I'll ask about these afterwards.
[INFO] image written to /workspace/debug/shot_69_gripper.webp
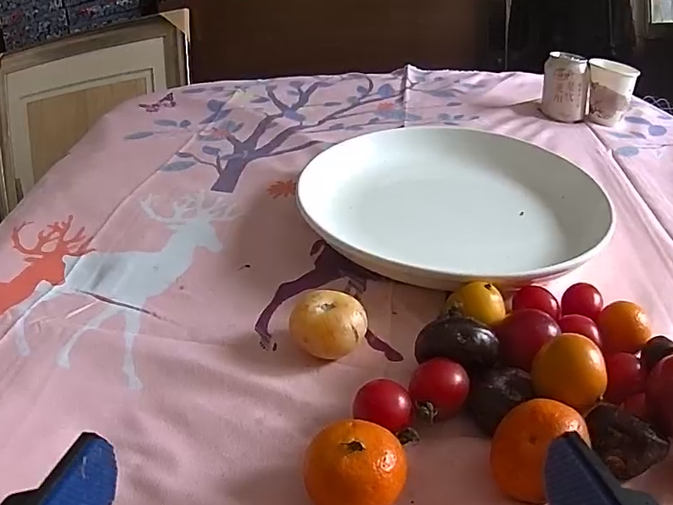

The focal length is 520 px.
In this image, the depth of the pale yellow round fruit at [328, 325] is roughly 29 centimetres.
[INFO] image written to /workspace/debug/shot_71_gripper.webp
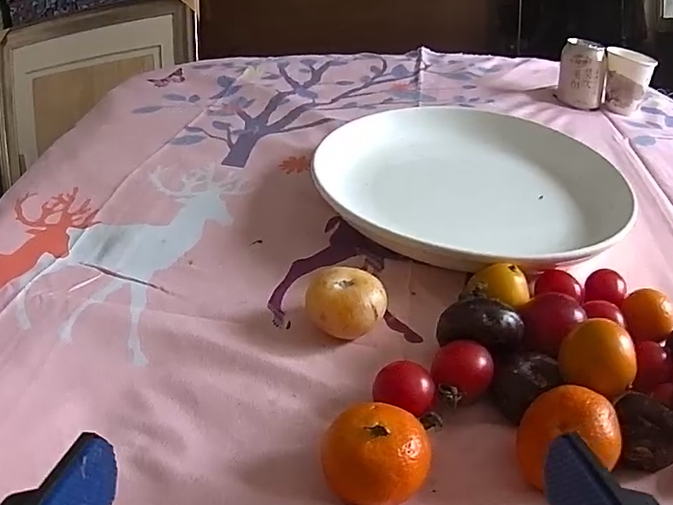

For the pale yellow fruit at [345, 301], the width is 5 centimetres.
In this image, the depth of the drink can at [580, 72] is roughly 59 centimetres.
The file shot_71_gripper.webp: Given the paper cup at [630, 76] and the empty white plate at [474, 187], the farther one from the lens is the paper cup.
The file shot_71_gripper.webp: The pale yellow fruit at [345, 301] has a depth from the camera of 28 centimetres.
